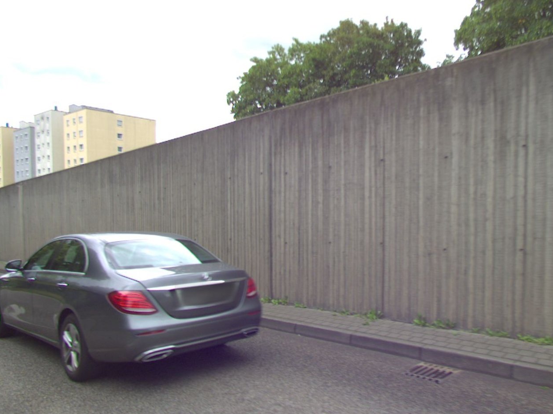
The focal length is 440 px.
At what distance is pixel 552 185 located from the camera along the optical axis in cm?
447

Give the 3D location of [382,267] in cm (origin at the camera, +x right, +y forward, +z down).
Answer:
(149, 605, 83)

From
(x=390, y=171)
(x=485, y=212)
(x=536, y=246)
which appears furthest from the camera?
(x=390, y=171)

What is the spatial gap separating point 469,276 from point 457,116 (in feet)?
6.37

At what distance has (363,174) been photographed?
20.6 feet

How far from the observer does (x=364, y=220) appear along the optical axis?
248 inches

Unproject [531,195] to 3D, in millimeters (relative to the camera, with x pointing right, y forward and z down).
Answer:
(2825, 4621, -125)

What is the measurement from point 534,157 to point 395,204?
1.83 metres

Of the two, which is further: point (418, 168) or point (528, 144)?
point (418, 168)

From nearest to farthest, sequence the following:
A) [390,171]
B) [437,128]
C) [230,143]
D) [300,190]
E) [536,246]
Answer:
[536,246] → [437,128] → [390,171] → [300,190] → [230,143]

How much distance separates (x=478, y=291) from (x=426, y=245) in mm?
844

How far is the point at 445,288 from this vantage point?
535 cm

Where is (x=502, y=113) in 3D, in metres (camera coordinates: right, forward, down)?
(2.60, 4.87, -1.06)

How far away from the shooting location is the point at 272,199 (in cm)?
763

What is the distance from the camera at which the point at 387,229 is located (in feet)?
19.7

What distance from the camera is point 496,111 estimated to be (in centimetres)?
494

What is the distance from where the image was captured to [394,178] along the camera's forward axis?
232 inches

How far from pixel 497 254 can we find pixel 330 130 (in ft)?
9.97

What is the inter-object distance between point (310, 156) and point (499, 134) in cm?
294

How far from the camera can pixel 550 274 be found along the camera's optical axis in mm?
4495

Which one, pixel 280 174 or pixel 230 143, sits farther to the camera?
pixel 230 143

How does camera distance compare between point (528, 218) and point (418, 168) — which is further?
point (418, 168)

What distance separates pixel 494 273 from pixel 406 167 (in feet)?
5.70
